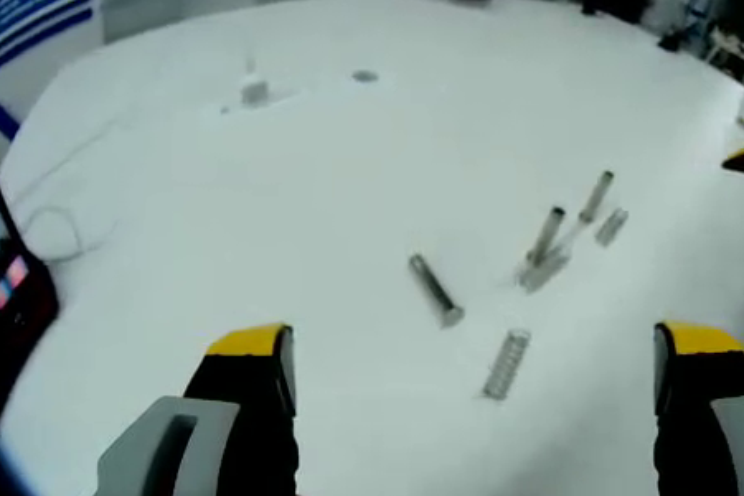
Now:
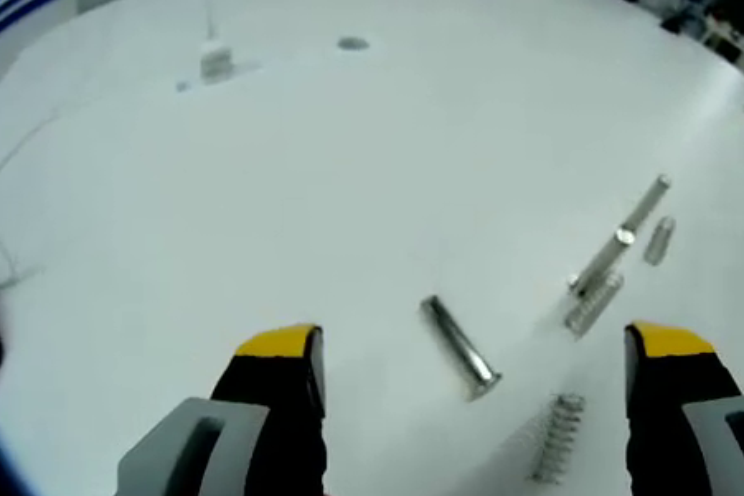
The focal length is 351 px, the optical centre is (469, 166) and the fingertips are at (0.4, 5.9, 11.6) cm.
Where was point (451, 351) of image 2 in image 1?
[430, 295]
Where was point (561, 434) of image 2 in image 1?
[509, 359]
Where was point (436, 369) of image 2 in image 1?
[417, 311]
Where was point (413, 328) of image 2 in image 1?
[403, 278]
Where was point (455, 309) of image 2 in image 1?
[435, 264]
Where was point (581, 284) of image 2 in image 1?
[535, 254]
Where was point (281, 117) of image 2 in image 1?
[308, 135]
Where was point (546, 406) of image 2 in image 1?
[500, 339]
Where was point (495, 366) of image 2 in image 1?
[462, 304]
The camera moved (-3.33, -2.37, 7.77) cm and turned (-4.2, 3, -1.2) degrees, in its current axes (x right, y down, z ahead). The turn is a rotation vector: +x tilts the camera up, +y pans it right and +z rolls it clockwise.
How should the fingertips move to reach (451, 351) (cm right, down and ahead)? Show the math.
In image 1: (430, 295)
Lens distortion: too large to triangulate
Depth by eye ~ 16.6 cm
Right of the camera ~ -0.9 cm
Down from the camera ~ 9.8 cm
Offset = (right, down, depth) - fingertips = (-0.9, 9.8, 16.6) - (0.4, 5.9, 11.6) = (-1.3, 3.9, 5.0) cm
If I closed now, would that point be between the fingertips? no
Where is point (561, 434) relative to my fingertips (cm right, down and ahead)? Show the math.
In image 1: (509, 359)
Lens distortion: too large to triangulate
Depth by eye ~ 13.4 cm
Right of the camera ~ 4.7 cm
Down from the camera ~ 13.5 cm
Offset = (right, down, depth) - fingertips = (4.7, 13.5, 13.4) - (0.4, 5.9, 11.6) = (4.3, 7.6, 1.8) cm
If I closed now, would that point be between the fingertips? no
